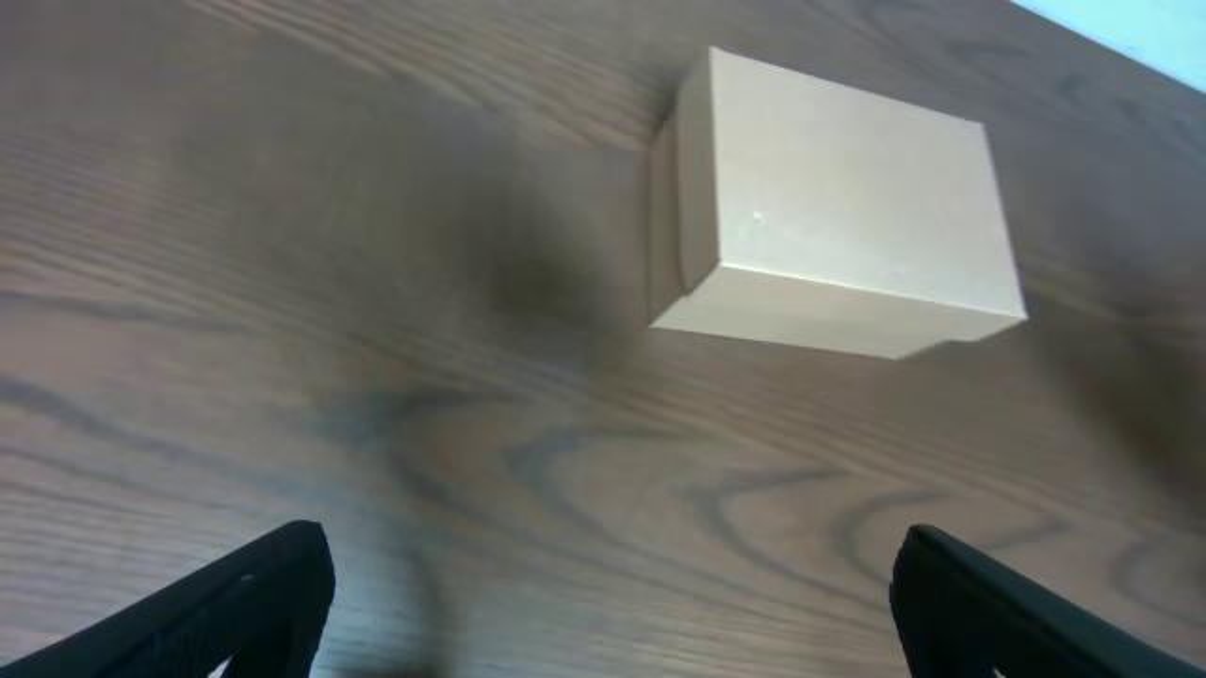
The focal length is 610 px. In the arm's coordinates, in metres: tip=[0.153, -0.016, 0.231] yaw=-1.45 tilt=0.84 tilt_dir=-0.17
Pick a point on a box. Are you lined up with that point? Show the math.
Box: at (831, 238)
Where the gripper would land, going straight down: (459, 554)
Offset right in the image ~ 0.167 m
Offset up in the image ~ 0.157 m
Image right, in the arm's axes = (cos(yaw), sin(yaw)) = (cos(-1.45), sin(-1.45)) = (0.121, -0.993)
Image up, in the arm's axes = (-sin(yaw), cos(yaw)) = (0.993, 0.121)
Move = offset right * image right + offset up * image up = 0.167 * (0.121, -0.993) + 0.157 * (0.993, 0.121) = (0.176, -0.147) m
Goal = tip + move = (0.153, -0.016) + (0.176, -0.147) = (0.329, -0.163) m
Length of the move = sqrt(0.176**2 + (-0.147)**2) = 0.229 m
Lined up (within 0.02 m)? 0.229 >= 0.02, so no
